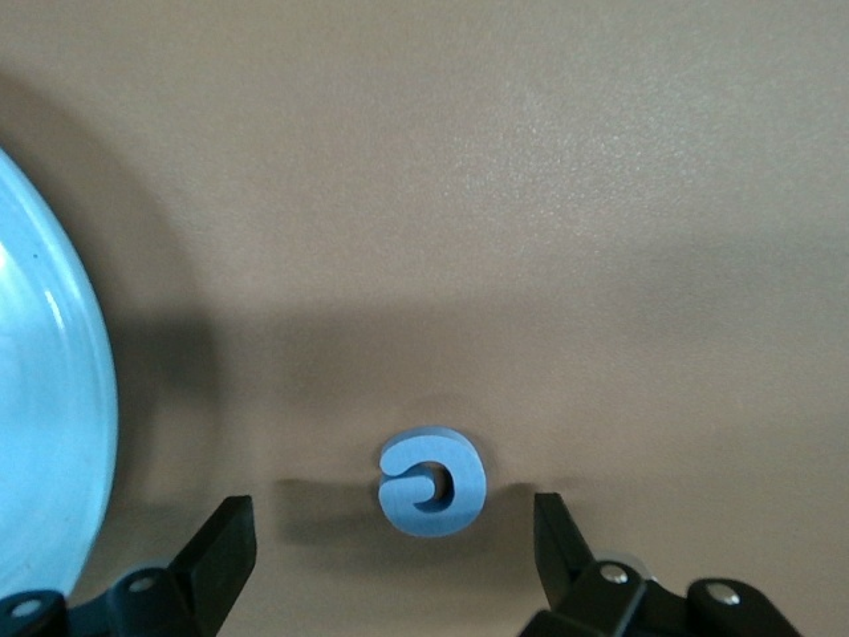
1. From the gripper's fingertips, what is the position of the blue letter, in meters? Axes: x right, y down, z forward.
(0.013, -0.012, -0.013)
